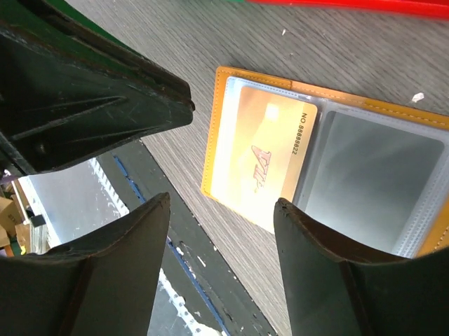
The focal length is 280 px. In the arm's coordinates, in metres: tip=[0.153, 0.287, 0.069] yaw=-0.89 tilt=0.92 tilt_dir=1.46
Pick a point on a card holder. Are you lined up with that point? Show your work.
Card holder: pixel (368, 175)
Spot straight below the gripper: (268, 181)
Error right in the image ≈ 0.059 m
Error up in the image ≈ 0.016 m
Image right, in the arm's axes = (cos(yaw), sin(yaw)) = (cos(-0.89), sin(-0.89)) = (0.629, -0.777)
Image up, in the arm's axes = (-sin(yaw), cos(yaw)) = (0.777, 0.629)
Move = error right × image right + error up × image up = 0.059 × (0.629, -0.777) + 0.016 × (0.777, 0.629) = (0.050, -0.036) m
New position = tip + move = (0.153, 0.287) + (0.050, -0.036) = (0.203, 0.251) m
Length of the move = √(0.050² + (-0.036)²) = 0.062 m
Lined up (within 0.02 m)? 0.062 ≥ 0.02, so no
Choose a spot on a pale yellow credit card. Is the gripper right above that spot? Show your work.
Pale yellow credit card: pixel (264, 136)
Spot straight below the gripper: (268, 181)
Error right in the image ≈ -0.005 m
Error up in the image ≈ 0.029 m
Image right, in the arm's axes = (cos(yaw), sin(yaw)) = (cos(-0.89), sin(-0.89)) = (0.629, -0.777)
Image up, in the arm's axes = (-sin(yaw), cos(yaw)) = (0.777, 0.629)
Move = error right × image right + error up × image up = -0.005 × (0.629, -0.777) + 0.029 × (0.777, 0.629) = (0.019, 0.022) m
New position = tip + move = (0.153, 0.287) + (0.019, 0.022) = (0.172, 0.309) m
Length of the move = √(0.019² + 0.022²) = 0.029 m
Lined up (within 0.02 m)? 0.029 ≥ 0.02, so no
